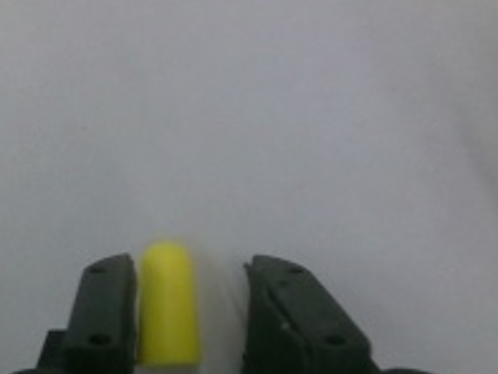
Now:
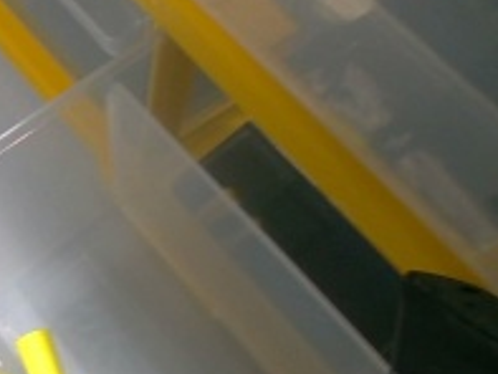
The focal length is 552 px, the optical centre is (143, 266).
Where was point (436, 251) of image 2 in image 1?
moved
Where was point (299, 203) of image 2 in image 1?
out of view
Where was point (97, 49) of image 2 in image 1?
out of view
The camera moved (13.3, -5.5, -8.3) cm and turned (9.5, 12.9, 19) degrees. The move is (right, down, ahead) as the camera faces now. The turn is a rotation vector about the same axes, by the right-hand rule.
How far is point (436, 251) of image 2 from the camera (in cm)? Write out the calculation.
Same point in image 1: it moved, so can't triangulate
Depth by eye ~ 10.7 cm
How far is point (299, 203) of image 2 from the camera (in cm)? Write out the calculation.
Same point in image 1: out of view, so can't triangulate
Depth by eye ~ 23.6 cm
